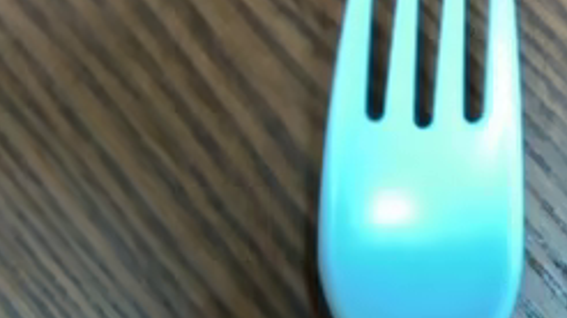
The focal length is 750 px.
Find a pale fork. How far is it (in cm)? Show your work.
Position in the image: (422, 183)
Endpoints: (321, 277), (519, 277)
Apparent size = 519 − 321 = 198 px
Actual size ≈ 2.4 cm
Distance from the camera = focal length × actual size / apparent size = 750 × 2.4 / 198 = 9.1 cm
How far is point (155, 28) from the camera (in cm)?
9.8
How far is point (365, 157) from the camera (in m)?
0.094
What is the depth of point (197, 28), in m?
0.098
